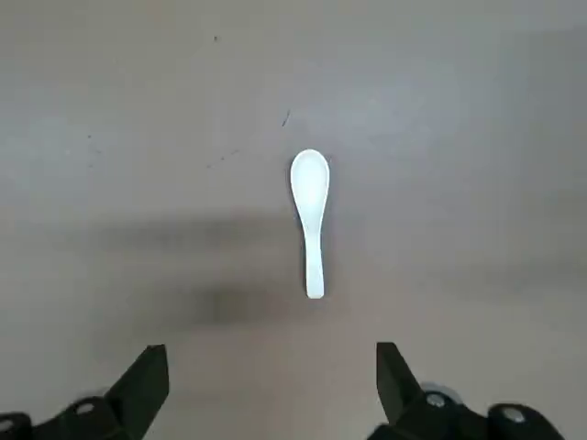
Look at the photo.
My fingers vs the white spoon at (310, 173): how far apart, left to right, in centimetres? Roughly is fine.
Right: 2 centimetres
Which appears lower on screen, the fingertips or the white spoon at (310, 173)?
The fingertips
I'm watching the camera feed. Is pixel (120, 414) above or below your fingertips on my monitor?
Below
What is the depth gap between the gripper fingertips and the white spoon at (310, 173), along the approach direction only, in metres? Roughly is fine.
0.19 metres
